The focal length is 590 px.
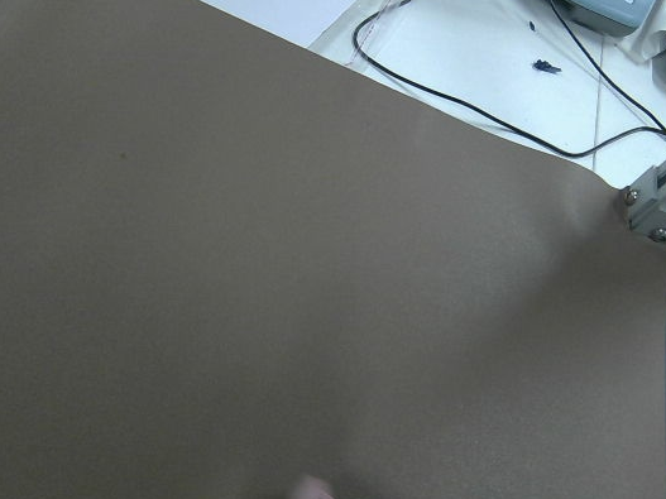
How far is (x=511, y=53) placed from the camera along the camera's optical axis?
0.562m

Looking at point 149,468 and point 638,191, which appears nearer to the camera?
point 149,468

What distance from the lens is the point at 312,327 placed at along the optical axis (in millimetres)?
244

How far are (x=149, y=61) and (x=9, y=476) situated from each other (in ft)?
0.644

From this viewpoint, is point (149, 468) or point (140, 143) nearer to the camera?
point (149, 468)

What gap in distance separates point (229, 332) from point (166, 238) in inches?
1.94

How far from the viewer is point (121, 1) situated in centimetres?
31.2

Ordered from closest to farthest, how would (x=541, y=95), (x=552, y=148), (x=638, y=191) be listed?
(x=638, y=191) → (x=552, y=148) → (x=541, y=95)

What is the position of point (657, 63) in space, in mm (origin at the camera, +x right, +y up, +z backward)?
(356, 204, -624)

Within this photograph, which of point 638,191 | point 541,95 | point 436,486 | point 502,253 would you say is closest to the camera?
point 436,486

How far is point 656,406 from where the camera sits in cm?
26.7

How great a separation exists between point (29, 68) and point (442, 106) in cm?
32.5

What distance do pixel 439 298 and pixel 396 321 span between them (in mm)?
25

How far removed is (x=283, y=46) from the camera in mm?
327

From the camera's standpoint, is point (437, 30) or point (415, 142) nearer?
point (415, 142)

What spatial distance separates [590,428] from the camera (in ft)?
0.827

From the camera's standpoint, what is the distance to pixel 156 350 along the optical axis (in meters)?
0.224

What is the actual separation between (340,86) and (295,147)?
0.055 m

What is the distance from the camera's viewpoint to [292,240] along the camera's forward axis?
263 mm

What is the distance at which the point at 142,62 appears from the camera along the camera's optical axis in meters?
0.294

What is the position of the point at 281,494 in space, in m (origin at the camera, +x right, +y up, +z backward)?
(-0.018, -0.086, -0.209)

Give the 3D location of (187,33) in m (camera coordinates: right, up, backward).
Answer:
(-0.077, 0.115, -0.313)

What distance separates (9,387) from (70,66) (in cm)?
15.5
